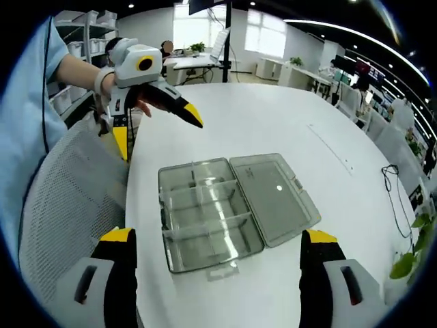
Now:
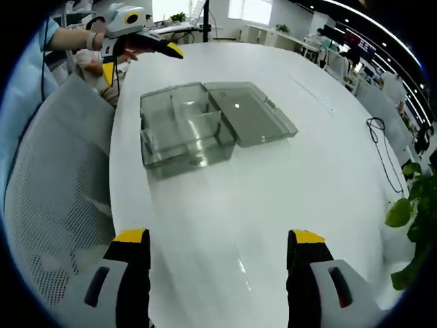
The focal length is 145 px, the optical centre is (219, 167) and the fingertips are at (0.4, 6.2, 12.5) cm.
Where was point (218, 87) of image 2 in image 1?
[244, 162]
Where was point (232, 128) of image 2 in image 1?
[260, 231]
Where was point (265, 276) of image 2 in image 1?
out of view
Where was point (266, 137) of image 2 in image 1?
[292, 234]
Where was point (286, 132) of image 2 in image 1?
[310, 219]
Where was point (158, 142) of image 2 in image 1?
[181, 236]
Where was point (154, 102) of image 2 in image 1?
[174, 178]
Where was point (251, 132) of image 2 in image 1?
[278, 224]
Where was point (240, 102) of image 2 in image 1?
[266, 183]
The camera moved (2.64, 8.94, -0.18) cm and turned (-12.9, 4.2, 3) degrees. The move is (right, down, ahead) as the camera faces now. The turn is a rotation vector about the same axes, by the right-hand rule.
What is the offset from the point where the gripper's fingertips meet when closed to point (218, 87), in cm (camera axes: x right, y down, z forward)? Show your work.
In image 1: (244, 162)
Lens distortion: too large to triangulate
Estimated depth ≈ 25.7 cm
Right of the camera ≈ -0.2 cm
Down from the camera ≈ -15.9 cm
From the fingertips = (right, down, depth) − fingertips = (-0.2, -15.9, 25.7) − (0.4, 6.2, 12.5) = (-0.6, -22.1, 13.2) cm
Between the fingers? no
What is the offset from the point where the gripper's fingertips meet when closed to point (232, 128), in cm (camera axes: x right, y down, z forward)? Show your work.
In image 1: (260, 231)
Lens distortion: too large to triangulate
Estimated depth ≈ 17.9 cm
Right of the camera ≈ 1.7 cm
Down from the camera ≈ -5.0 cm
From the fingertips = (right, down, depth) − fingertips = (1.7, -5.0, 17.9) − (0.4, 6.2, 12.5) = (1.3, -11.2, 5.4) cm
Between the fingers? no
